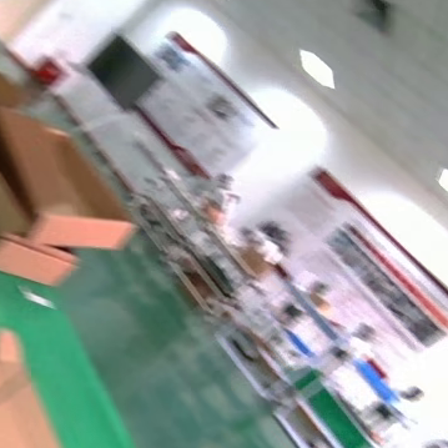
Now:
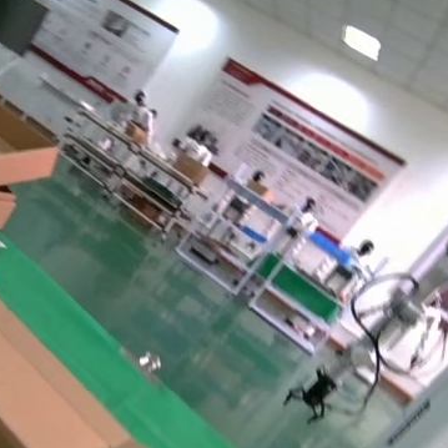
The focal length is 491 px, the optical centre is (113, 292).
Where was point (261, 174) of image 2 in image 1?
[322, 286]
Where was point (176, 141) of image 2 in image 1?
[246, 231]
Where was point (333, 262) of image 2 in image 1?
[375, 397]
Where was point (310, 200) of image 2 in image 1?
[367, 327]
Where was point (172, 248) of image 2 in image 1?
[213, 333]
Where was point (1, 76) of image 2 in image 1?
[101, 126]
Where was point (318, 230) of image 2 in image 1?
[369, 360]
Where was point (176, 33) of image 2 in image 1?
[275, 130]
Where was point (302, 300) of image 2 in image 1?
[332, 426]
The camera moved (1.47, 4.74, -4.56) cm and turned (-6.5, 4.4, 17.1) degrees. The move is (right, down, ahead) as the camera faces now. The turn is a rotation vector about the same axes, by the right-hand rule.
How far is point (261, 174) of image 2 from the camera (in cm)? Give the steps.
Same point in image 1: (322, 286)
Lens distortion: small
With the camera's turn undone = (322, 286) rotated by (6.5, -4.4, -17.1) degrees = (263, 177)
Disparity in y = 177 - 174 = 3 px, too small to triangulate
Estimated depth ≈ 573.5 cm
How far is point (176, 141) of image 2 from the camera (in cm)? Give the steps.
Same point in image 1: (246, 231)
Lens distortion: small
With the camera's turn undone = (246, 231) rotated by (6.5, -4.4, -17.1) degrees = (177, 144)
Disparity in y = 144 - 141 = 3 px, too small to triangulate
Estimated depth ≈ 617.1 cm
